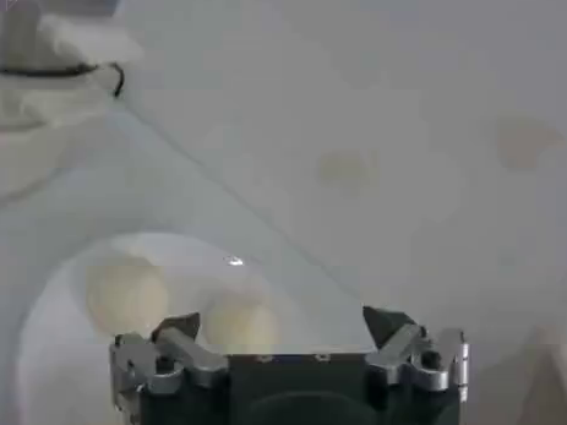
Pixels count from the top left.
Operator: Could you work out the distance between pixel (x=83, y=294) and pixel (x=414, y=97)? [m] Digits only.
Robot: 0.449
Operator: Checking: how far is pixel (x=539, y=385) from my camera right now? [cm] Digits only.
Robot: 60.7
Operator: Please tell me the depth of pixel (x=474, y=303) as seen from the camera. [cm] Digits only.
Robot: 59.5
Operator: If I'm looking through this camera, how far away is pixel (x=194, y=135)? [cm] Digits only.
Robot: 63.4
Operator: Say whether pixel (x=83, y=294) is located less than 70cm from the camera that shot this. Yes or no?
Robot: Yes.
